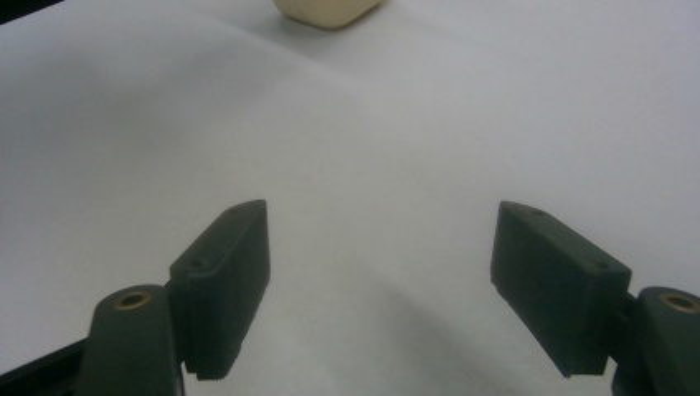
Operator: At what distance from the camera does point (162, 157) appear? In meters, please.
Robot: ~0.219 meters
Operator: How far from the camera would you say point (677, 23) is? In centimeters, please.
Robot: ~23.8 centimeters
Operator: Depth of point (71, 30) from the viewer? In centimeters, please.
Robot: ~35.4 centimeters
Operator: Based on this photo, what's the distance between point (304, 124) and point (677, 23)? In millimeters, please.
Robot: ~256 millimeters
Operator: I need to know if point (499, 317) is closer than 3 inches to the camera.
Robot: Nope
